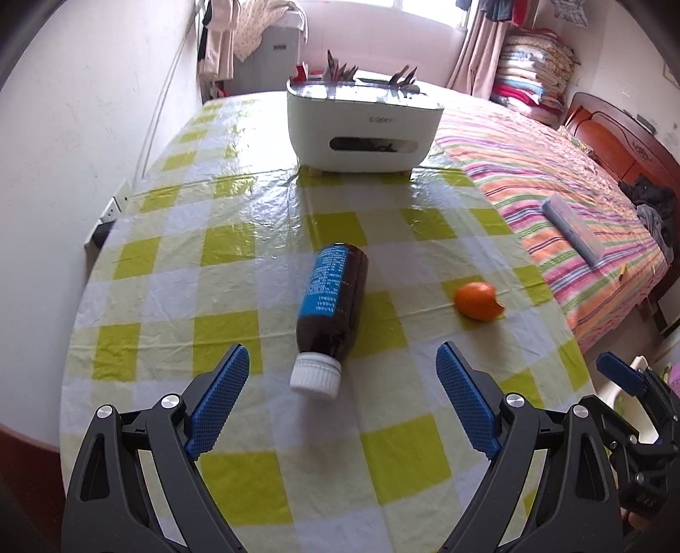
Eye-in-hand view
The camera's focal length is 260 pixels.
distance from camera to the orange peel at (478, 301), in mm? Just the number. 205
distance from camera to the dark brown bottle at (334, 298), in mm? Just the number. 172
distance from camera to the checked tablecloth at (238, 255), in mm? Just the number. 241
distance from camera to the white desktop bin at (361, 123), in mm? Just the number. 263
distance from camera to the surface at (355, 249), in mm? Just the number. 201
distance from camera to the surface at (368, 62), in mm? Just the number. 1816
